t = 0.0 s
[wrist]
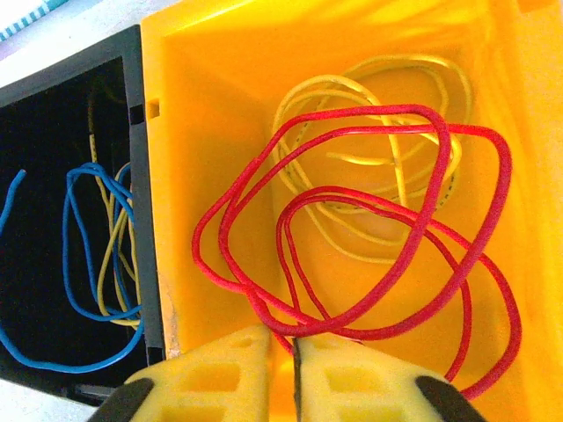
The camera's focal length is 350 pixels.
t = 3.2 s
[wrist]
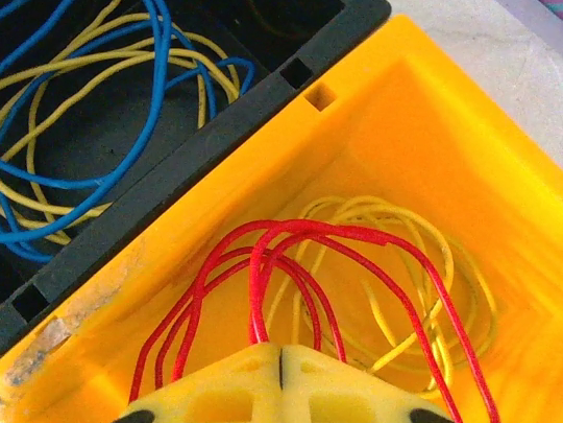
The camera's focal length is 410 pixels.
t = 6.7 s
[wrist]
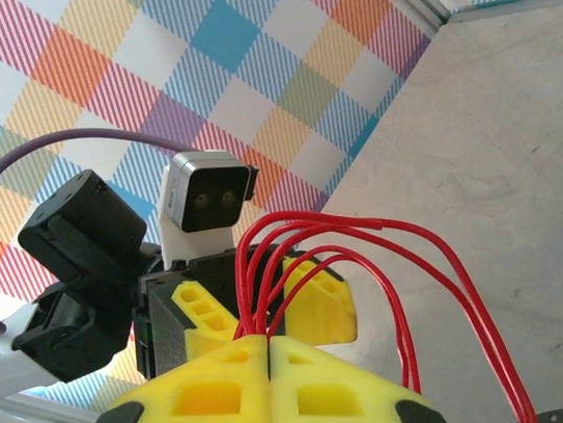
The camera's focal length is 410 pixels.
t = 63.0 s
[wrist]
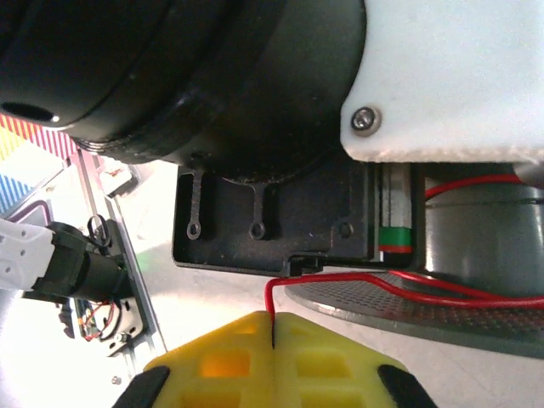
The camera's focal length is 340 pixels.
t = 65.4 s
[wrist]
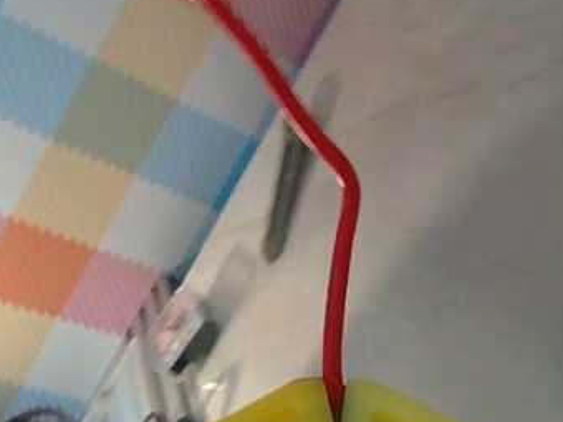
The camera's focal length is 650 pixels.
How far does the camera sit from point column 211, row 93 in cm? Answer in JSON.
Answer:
{"answer_cm": 65.5}
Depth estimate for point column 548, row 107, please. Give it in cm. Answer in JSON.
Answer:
{"answer_cm": 32.1}
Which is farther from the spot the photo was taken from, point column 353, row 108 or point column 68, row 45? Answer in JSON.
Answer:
{"answer": "point column 68, row 45"}
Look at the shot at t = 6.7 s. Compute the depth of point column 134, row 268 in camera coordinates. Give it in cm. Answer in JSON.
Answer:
{"answer_cm": 28.9}
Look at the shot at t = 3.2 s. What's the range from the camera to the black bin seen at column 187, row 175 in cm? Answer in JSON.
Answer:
{"answer_cm": 10.4}
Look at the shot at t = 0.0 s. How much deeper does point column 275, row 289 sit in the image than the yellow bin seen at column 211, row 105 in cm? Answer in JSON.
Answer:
{"answer_cm": 3.5}
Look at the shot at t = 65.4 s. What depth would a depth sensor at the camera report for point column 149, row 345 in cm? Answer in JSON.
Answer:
{"answer_cm": 66.0}
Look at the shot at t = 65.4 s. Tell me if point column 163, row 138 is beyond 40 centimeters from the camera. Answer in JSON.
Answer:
{"answer": true}
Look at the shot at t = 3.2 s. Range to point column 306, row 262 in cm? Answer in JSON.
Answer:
{"answer_cm": 16.2}
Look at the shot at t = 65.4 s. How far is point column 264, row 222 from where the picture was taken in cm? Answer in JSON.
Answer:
{"answer_cm": 55.2}
